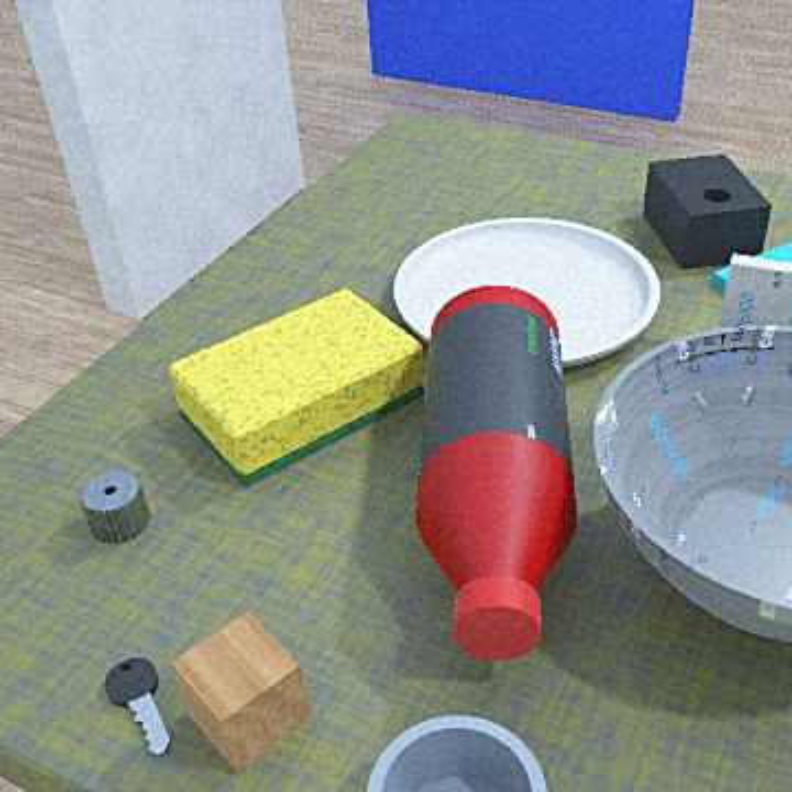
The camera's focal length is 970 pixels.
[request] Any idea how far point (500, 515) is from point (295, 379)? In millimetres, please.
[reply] 141
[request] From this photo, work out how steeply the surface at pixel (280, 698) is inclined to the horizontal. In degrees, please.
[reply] 90
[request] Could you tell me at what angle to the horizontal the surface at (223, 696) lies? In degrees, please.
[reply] 0
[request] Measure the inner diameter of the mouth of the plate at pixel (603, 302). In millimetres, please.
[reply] 135
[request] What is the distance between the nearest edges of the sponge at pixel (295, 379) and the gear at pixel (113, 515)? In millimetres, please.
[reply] 39
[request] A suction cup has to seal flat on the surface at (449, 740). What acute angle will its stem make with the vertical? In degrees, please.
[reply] 85
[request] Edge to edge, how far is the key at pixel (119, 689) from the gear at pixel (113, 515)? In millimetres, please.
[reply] 64
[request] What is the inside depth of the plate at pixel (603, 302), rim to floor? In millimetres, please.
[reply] 10
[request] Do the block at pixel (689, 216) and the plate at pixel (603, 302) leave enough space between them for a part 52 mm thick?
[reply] no
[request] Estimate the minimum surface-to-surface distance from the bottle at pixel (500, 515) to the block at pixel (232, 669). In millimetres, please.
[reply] 53
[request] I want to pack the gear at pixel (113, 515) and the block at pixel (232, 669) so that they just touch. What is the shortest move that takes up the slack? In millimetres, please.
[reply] 90
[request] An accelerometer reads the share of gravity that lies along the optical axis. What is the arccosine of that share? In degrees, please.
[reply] 51
